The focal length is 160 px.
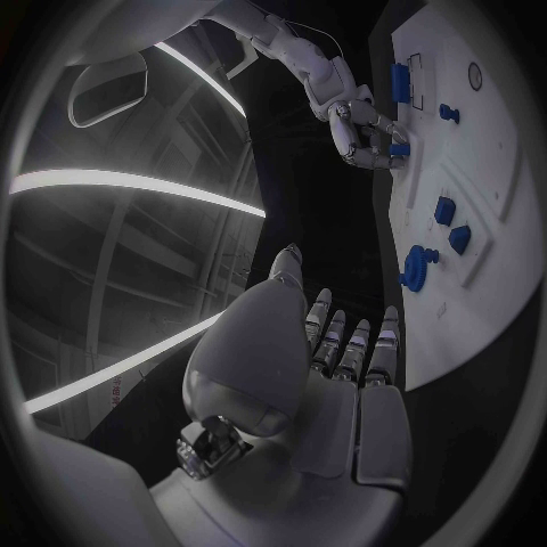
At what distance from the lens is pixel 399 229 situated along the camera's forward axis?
269 millimetres

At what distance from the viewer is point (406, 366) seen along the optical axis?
0.181m

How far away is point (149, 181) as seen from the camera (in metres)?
1.142

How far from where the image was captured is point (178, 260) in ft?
6.720

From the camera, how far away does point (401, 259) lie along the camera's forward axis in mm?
256

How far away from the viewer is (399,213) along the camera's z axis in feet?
0.876

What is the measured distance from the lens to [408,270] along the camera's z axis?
18.9 centimetres
